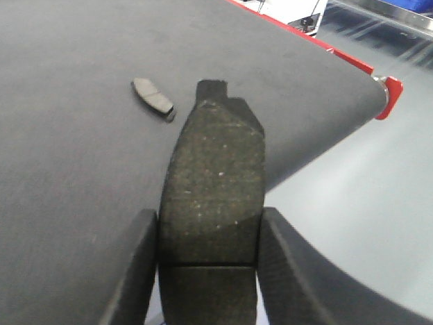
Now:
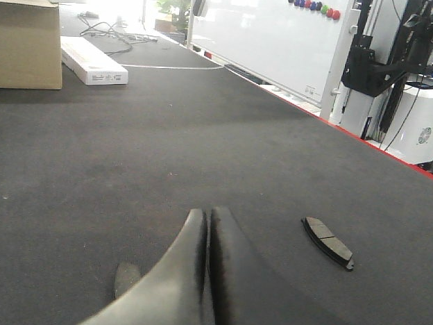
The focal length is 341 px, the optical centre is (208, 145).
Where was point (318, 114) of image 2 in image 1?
out of view
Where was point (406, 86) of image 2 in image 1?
out of view
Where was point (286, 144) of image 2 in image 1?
[135, 8]
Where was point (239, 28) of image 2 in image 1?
out of view
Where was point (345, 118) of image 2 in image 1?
out of view
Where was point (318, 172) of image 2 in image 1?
[163, 33]
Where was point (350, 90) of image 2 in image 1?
out of view
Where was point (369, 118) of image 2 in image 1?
out of view
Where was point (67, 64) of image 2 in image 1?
out of view
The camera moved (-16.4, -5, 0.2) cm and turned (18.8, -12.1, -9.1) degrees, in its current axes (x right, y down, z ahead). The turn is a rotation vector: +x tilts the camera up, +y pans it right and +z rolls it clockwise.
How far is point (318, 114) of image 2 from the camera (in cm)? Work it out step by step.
In image 1: out of view, so can't triangulate
Estimated depth ≈ 120.3 cm
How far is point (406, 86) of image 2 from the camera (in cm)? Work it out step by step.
In image 1: out of view, so can't triangulate
Estimated depth ≈ 159.6 cm
